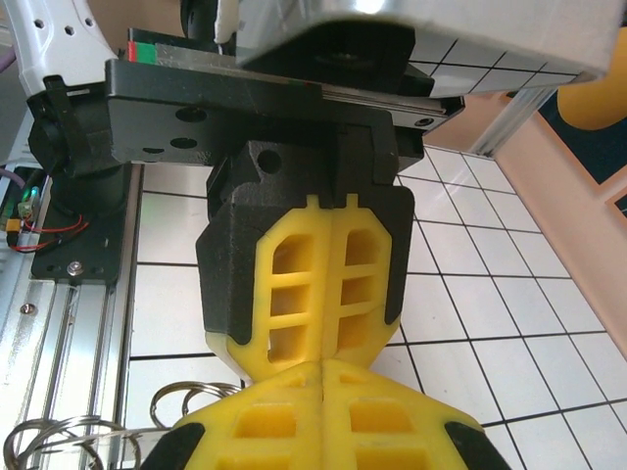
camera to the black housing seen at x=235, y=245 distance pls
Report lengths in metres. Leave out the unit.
0.088
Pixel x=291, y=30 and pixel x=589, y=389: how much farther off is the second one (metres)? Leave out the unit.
0.462
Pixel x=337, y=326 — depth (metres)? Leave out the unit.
0.104
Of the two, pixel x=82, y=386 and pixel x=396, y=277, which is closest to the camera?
pixel x=396, y=277
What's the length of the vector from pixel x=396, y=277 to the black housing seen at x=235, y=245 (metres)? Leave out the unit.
0.048
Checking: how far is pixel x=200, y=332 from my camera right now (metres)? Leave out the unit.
0.373
